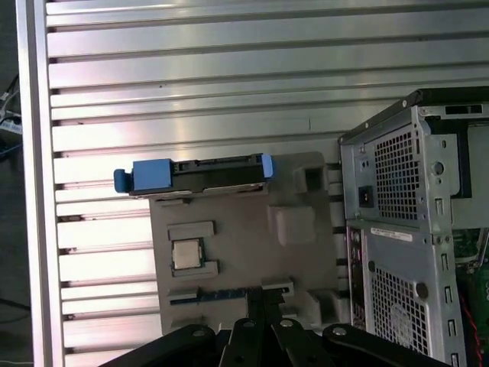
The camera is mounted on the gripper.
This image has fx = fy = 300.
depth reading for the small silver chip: 14 inches
